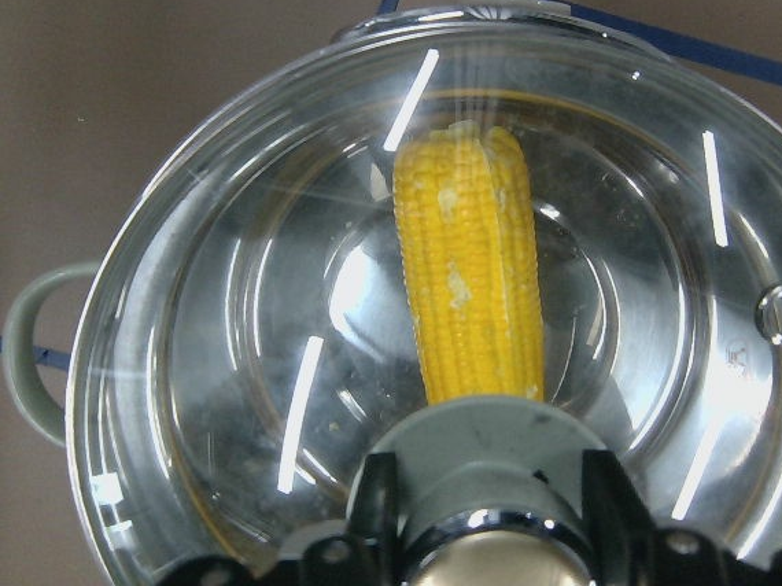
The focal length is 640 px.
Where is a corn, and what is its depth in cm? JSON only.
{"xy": [461, 188], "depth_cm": 22.1}
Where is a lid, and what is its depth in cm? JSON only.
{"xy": [244, 356], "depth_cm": 27.3}
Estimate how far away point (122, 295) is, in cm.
19.4
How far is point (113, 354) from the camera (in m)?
0.20
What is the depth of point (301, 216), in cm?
24.8
